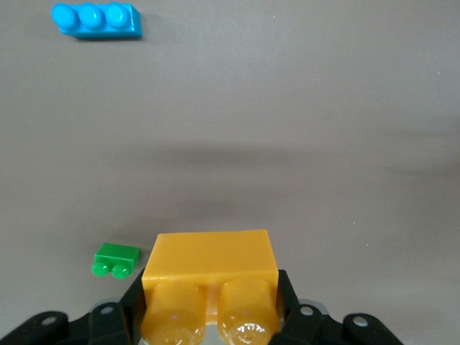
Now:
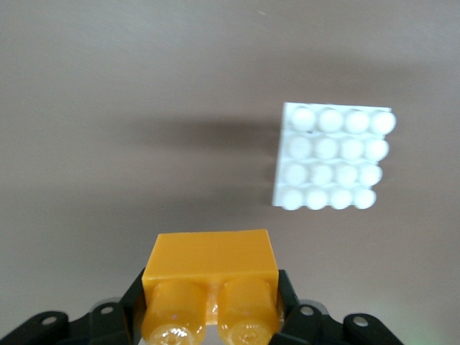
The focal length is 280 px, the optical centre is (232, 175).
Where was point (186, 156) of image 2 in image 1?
[374, 164]
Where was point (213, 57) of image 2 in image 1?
[402, 99]
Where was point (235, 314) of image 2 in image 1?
moved
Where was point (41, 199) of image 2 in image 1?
[275, 191]
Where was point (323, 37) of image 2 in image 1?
out of view
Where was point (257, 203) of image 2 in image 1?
[415, 198]
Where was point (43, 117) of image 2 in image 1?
[292, 137]
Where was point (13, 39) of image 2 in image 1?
[288, 91]
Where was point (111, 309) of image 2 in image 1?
on the gripper
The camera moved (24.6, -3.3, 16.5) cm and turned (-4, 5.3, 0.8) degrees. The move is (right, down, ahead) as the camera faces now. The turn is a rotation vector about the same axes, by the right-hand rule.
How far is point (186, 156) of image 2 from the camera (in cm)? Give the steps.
Match in image 1: (374, 164)
Lens distortion: small
With the camera's turn undone = (374, 164) rotated by (4, -5.3, -0.8) degrees = (343, 143)
Parallax in x = 343 - 186 = 157 px
Pixels from centre = 343 - 232 = 111 px
Depth = (focal length * move right - pixels from centre * move ahead) / parallax = (280 * 24.6 - 111 * 16.5) / 157 = (6888 - 1831.5) / 157 = 5056.5 / 157 = 32.2 cm
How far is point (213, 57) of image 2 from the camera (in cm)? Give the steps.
Match in image 1: (402, 99)
Lens distortion: small
With the camera's turn undone = (402, 99) rotated by (4, -5.3, -0.8) degrees = (370, 80)
Parallax in x = 370 - 213 = 157 px
Pixels from centre = 370 - 232 = 138 px
Depth = (focal length * move right - pixels from centre * move ahead) / parallax = (280 * 24.6 - 138 * 16.5) / 157 = (6888 - 2277) / 157 = 4611 / 157 = 29.4 cm
